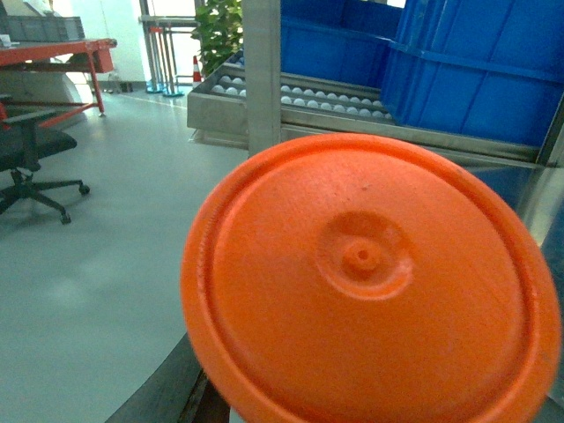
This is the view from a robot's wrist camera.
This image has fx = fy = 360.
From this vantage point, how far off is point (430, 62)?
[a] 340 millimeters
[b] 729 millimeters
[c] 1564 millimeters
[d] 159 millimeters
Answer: [b] 729 millimeters
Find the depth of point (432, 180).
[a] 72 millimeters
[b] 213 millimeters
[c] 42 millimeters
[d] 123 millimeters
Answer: [a] 72 millimeters
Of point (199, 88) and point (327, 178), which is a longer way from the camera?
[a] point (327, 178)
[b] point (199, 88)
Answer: [b] point (199, 88)
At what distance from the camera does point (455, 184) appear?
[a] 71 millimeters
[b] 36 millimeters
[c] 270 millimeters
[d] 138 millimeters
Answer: [a] 71 millimeters
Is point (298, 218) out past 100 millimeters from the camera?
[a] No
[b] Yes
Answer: [a] No
